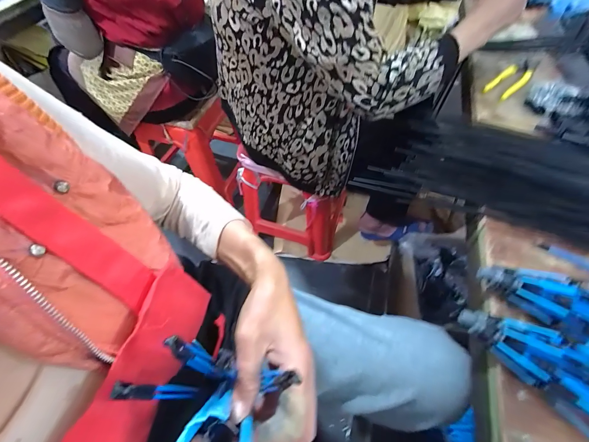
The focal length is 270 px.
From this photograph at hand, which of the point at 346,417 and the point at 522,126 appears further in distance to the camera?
the point at 346,417

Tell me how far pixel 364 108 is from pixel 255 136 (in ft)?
1.041

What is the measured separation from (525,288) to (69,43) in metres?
1.075

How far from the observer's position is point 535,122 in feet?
1.530

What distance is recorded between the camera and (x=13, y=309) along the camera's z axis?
0.126 m

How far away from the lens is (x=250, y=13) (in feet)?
1.620

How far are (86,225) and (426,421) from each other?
0.409 m

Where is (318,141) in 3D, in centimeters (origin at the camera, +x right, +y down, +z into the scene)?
(5.7, -18.7, 63.9)

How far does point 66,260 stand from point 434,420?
405 millimetres

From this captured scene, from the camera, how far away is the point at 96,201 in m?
0.185

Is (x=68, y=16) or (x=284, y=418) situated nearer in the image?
(x=284, y=418)

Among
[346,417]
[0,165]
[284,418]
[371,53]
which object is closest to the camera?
[0,165]

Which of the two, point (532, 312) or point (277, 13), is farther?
point (277, 13)

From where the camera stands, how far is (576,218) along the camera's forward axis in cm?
33.6

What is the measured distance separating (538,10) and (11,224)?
105.6 centimetres

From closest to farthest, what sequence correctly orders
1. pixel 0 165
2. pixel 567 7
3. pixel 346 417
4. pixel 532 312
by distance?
pixel 0 165
pixel 532 312
pixel 567 7
pixel 346 417

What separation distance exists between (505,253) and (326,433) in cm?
78.0

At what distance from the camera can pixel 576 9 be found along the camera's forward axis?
635 mm

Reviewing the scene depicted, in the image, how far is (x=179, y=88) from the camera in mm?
783

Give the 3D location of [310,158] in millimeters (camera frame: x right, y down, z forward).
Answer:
(39, -156, 676)

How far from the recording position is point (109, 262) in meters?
0.178

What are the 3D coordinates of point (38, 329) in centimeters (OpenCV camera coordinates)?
(-12.6, 5.3, 13.4)

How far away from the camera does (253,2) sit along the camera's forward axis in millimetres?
474
